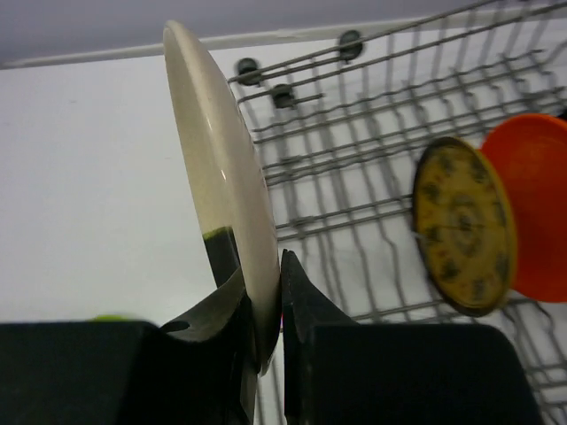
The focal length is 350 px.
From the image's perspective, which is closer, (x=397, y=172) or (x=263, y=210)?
(x=263, y=210)

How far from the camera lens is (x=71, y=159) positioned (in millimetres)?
531

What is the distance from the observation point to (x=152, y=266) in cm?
42.5

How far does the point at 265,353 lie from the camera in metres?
0.108

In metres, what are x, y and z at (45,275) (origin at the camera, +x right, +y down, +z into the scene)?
(-0.316, 0.080, 0.457)

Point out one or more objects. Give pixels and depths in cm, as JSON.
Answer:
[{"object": "orange plate", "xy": [532, 204], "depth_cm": 27.8}, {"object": "brown gold-patterned plate", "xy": [461, 226], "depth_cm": 29.9}]

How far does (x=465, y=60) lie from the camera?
43.2cm

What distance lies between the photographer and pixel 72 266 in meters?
0.453

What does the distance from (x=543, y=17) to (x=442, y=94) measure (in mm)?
159

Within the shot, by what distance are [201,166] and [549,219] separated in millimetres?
258

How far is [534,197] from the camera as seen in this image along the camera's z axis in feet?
0.904

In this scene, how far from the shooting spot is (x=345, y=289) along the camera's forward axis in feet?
1.182

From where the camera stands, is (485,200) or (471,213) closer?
(485,200)

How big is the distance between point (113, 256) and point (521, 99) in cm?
52.3

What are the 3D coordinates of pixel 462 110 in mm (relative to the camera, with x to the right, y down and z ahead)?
(208, -123, 408)

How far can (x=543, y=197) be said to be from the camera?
0.268 meters

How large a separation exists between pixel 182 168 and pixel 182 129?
29.2cm

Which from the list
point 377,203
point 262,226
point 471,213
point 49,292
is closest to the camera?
point 262,226
